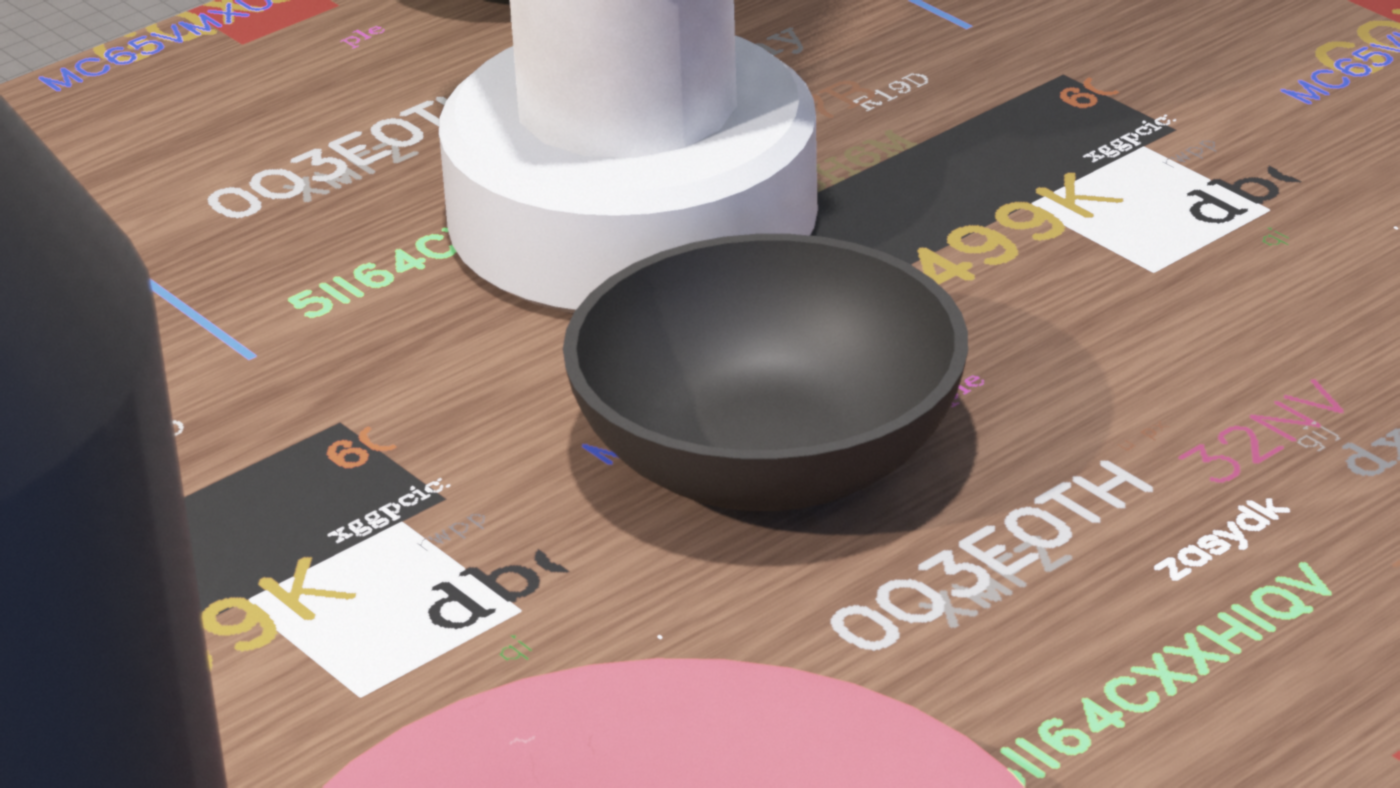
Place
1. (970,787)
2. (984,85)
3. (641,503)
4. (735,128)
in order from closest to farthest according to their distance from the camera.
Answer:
1. (970,787)
2. (641,503)
3. (735,128)
4. (984,85)

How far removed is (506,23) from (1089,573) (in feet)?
0.94

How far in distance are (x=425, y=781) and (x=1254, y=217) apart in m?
0.29

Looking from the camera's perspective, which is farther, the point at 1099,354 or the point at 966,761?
the point at 1099,354

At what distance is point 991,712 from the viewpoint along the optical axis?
0.67 meters

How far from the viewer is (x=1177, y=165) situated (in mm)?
845

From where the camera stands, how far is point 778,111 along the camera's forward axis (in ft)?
2.64

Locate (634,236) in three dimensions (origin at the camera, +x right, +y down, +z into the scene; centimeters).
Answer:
(-1.5, -3.7, 77.8)

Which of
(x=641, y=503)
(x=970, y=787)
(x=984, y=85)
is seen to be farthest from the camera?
(x=984, y=85)

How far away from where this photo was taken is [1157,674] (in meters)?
0.68

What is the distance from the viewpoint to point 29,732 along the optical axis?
1.187 feet

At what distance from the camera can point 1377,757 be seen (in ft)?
2.15

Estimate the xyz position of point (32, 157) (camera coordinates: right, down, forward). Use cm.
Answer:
(-7.3, -2.6, 36.4)

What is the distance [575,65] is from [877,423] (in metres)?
0.11

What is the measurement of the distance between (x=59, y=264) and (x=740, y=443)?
39.5cm

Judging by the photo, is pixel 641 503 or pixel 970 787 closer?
pixel 970 787

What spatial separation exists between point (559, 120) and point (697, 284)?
0.06 metres

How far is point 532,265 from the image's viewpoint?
79.0 cm

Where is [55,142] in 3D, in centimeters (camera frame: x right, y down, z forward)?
(-16.8, -6.6, 87.4)

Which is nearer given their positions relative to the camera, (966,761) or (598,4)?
(966,761)

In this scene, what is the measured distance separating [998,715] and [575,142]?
0.19 m

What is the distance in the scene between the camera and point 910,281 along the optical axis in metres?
0.75

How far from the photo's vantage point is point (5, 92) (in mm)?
897
